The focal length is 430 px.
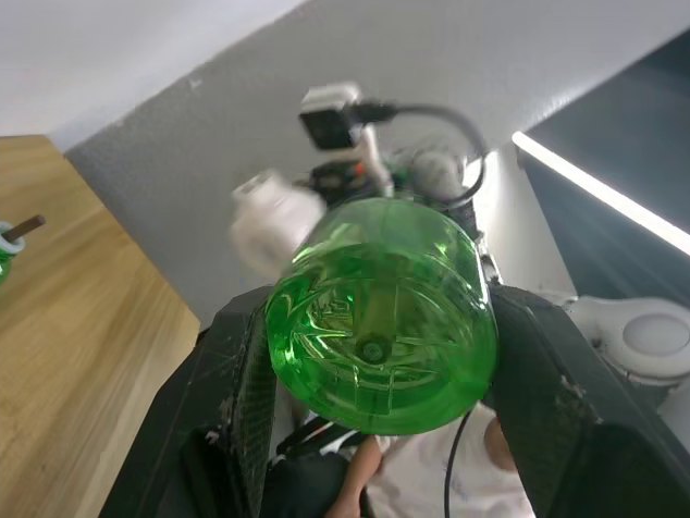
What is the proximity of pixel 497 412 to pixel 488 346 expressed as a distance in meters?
0.018

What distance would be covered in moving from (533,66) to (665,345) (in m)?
0.604

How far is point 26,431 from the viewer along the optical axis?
9.66 inches

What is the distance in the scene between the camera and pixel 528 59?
2.353ft

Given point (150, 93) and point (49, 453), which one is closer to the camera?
point (49, 453)

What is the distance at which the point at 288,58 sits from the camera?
613 millimetres

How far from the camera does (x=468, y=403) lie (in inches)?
3.15

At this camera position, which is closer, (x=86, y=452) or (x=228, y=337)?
(x=228, y=337)

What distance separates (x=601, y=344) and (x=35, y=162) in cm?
54.0

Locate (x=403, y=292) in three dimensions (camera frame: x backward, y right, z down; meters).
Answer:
(-0.076, 0.010, 0.006)

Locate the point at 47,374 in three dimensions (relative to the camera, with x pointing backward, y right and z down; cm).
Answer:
(-28.1, -19.6, 7.6)

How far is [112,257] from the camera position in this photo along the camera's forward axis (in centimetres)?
45.4

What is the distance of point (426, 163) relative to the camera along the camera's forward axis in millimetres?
356

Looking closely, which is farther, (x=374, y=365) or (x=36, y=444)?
(x=36, y=444)

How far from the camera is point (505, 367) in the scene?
8.1 centimetres

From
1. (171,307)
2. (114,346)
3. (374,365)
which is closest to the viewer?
(374,365)

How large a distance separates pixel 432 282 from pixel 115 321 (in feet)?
1.267

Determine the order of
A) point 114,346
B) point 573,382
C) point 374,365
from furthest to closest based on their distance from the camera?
point 114,346 > point 374,365 > point 573,382

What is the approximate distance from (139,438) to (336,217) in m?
0.059

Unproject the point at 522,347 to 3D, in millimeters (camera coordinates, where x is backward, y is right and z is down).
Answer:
(-74, 30, 15)

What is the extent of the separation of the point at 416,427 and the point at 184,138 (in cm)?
64.7

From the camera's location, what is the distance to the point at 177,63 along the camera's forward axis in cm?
54.5

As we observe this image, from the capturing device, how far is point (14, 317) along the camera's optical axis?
28.5 centimetres
